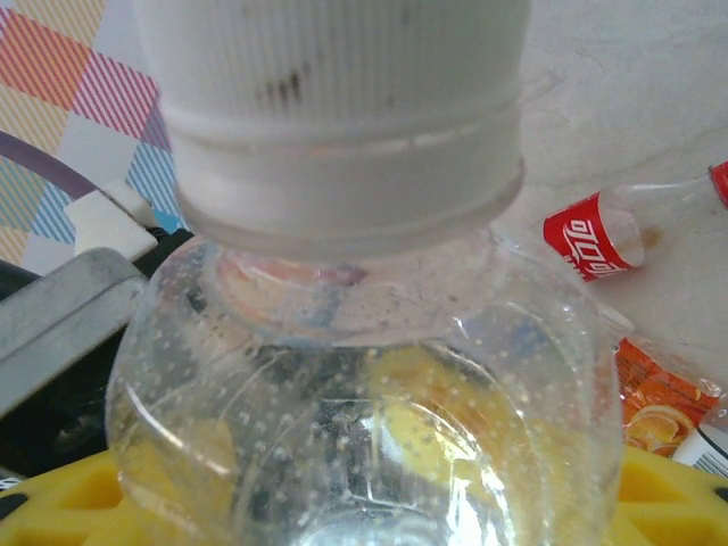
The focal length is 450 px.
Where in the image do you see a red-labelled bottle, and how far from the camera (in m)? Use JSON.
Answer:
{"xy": [592, 237], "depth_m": 0.317}

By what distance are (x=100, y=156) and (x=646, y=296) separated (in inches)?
26.16

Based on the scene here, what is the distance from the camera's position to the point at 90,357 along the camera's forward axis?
0.285 feet

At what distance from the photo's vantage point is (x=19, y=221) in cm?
55.8

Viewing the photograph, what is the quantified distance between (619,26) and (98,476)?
527 mm

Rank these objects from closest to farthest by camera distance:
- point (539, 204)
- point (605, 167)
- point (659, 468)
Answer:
point (659, 468) < point (605, 167) < point (539, 204)

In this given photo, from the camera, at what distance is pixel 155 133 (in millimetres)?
639

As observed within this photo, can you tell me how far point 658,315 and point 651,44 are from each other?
0.24 m

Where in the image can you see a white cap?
(341,104)

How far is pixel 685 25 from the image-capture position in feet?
1.20

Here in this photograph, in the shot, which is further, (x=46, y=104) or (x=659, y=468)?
(x=46, y=104)

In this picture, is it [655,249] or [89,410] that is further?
[655,249]

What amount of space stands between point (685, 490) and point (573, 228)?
0.30 m

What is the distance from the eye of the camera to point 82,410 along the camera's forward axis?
0.314 ft

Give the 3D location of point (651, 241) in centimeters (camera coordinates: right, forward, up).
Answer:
(21.8, 32.9, 2.4)

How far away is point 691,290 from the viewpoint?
12.12 inches

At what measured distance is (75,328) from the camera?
0.09m

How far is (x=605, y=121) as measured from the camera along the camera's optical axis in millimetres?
403

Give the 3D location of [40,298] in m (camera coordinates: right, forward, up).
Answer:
(-0.065, 0.090, -0.005)
